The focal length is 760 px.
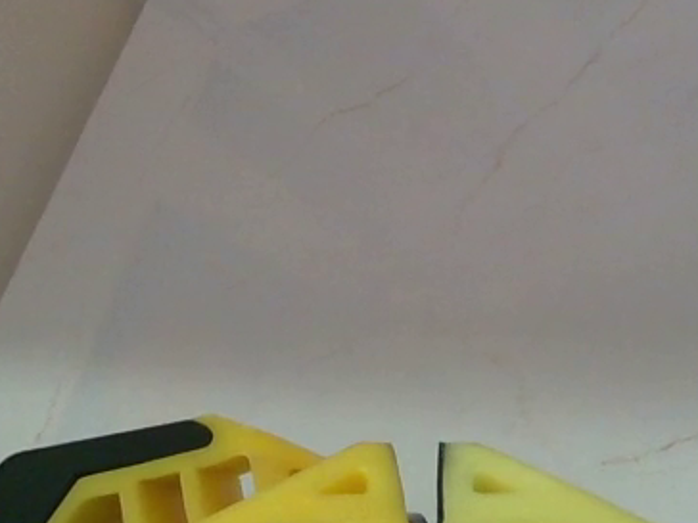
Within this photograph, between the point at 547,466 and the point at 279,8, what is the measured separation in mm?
447

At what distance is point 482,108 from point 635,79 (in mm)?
83

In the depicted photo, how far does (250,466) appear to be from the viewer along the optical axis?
0.156 metres

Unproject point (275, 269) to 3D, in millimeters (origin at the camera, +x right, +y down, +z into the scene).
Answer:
(-41, 4, 437)

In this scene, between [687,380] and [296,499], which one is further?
[687,380]

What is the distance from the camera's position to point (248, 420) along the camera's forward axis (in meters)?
0.392

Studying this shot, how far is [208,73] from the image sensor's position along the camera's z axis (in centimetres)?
63.4

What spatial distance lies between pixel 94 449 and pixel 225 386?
0.272m

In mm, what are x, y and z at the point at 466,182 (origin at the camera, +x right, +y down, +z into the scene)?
(57, -38, 355)

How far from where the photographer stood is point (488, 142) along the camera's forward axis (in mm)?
357

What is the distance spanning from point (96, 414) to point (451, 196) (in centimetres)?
28.8

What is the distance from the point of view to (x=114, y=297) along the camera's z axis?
1.856 feet

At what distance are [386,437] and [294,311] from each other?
0.106m

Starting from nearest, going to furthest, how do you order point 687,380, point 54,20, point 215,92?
point 687,380
point 215,92
point 54,20

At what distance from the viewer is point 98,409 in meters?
0.506

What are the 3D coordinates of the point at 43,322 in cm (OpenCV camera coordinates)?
(-24.5, 4.8, 63.4)

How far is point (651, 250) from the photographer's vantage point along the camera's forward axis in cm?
27.0

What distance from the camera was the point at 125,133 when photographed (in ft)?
2.304

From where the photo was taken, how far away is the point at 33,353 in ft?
2.035

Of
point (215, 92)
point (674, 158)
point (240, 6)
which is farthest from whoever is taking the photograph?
point (240, 6)

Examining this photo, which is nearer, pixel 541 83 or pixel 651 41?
pixel 651 41

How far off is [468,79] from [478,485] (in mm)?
333

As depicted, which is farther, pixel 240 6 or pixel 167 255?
pixel 240 6
